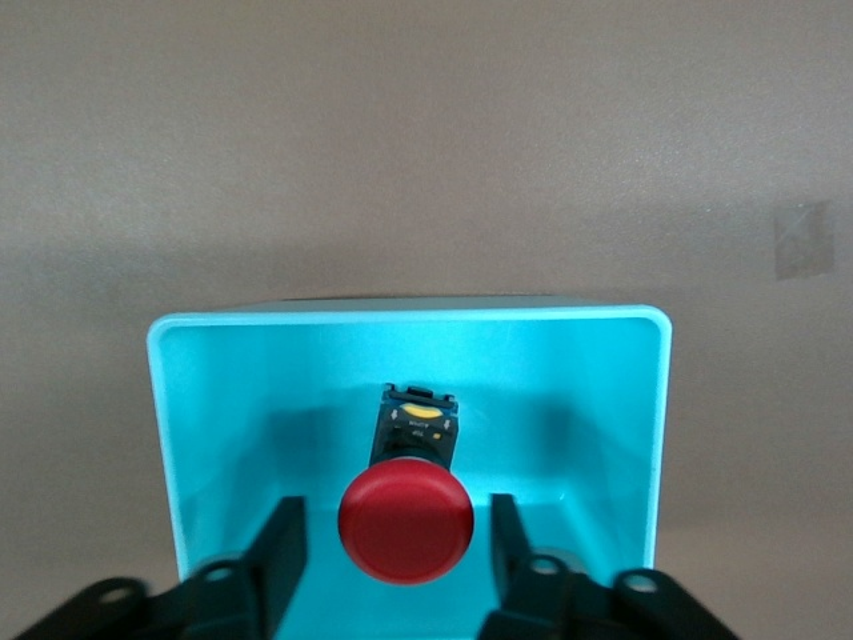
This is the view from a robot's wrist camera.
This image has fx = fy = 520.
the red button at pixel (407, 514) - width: 0.037 metres
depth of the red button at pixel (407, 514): 0.140 metres
